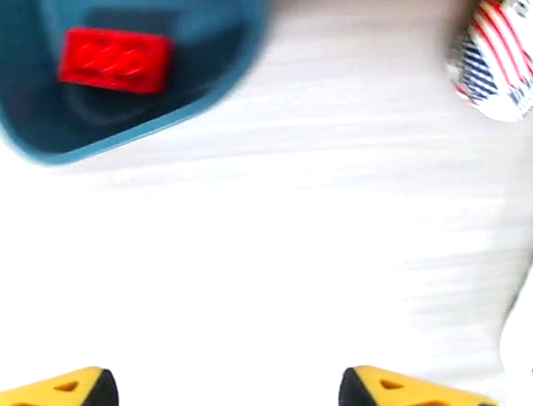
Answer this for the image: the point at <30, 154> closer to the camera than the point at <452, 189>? yep
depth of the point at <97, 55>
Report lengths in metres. 0.208 m
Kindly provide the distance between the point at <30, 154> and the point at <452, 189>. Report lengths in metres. 0.233 m
